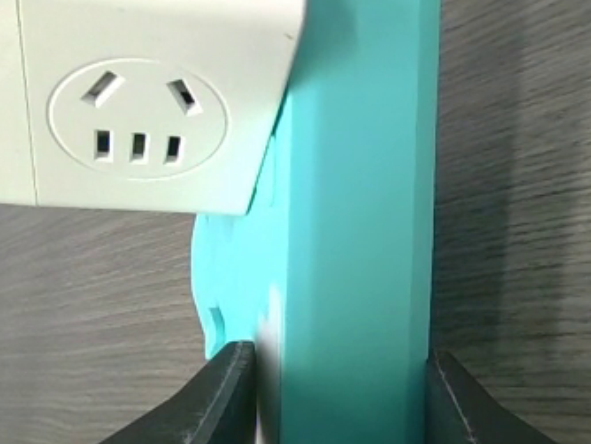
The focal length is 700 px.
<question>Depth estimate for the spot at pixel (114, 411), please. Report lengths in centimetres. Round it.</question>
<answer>33</answer>
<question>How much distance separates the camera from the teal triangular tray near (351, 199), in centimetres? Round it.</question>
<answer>13</answer>
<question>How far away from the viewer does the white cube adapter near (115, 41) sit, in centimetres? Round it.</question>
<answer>12</answer>
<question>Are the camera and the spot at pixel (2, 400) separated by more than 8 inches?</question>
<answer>yes</answer>
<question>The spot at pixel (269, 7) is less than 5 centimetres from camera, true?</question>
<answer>no</answer>
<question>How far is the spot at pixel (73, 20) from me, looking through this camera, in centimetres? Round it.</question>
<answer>11</answer>
